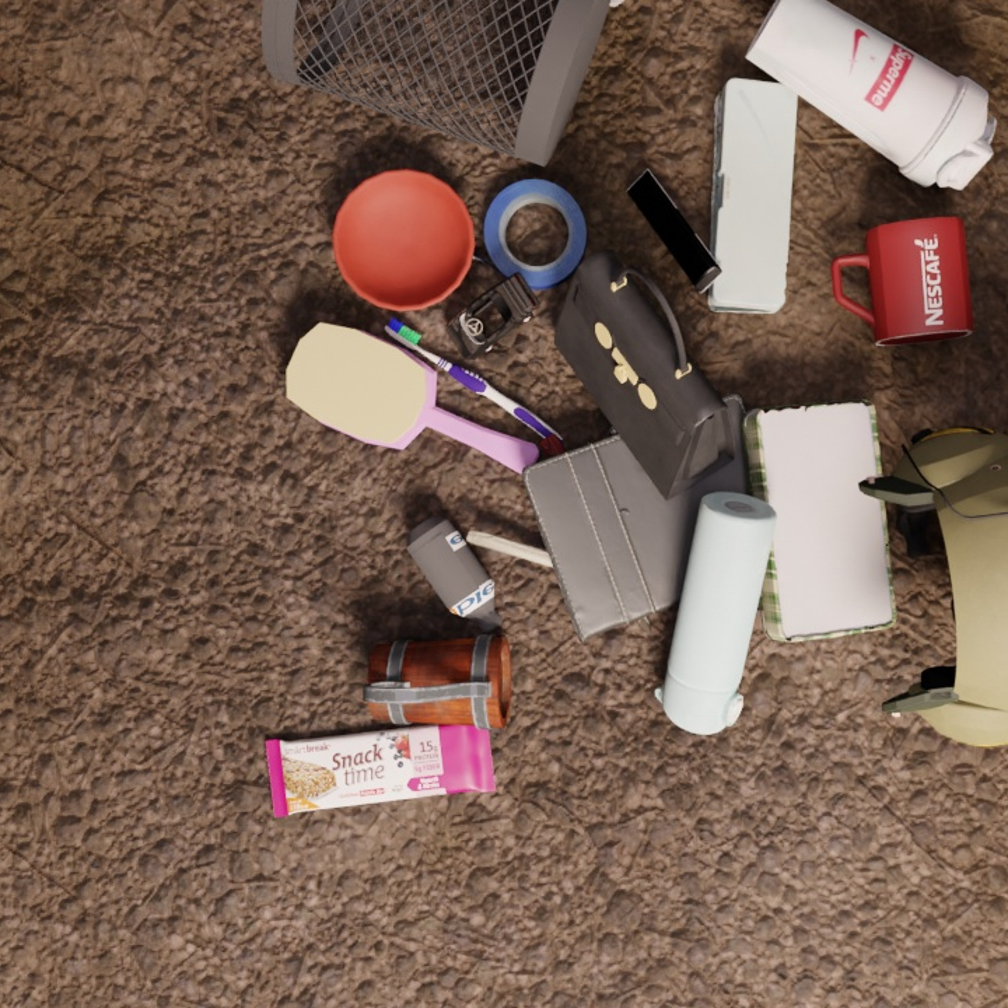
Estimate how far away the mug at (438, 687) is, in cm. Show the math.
Opposite edges: (364, 689), (512, 689)
True span parallel to the image plane ≈ 12.6 cm
Span in pixels = 512 - 364 = 148 px
Focal length ≈ 1280 px
Distance = focal length * true span / span in pixels = 1280 * 12.6 / 148 = 109.0 cm
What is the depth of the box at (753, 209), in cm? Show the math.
Opposite edges: (757, 79), (747, 313)
True span parallel to the image plane ≈ 20.5 cm
Span in pixels = sqrt((757 - 747)^2 + (313 - 79)^2) = 234 px
Distance = focal length * true span / span in pixels = 1280 * 20.5 / 234 = 112.1 cm
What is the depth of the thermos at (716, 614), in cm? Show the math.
Opposite edges: (746, 494), (691, 733)
True span parallel to the image plane ≈ 20.9 cm
Span in pixels = sqrt((746 - 691)^2 + (733 - 494)^2) = 245 px
Distance = focal length * true span / span in pixels = 1280 * 20.9 / 245 = 109.2 cm
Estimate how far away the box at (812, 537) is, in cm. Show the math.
Opposite edges: (806, 406), (828, 639)
True span parallel to the image plane ≈ 20.4 cm
Span in pixels = sqrt((828 - 806)^2 + (639 - 406)^2) = 234 px
Distance = focal length * true span / span in pixels = 1280 * 20.4 / 234 = 111.6 cm
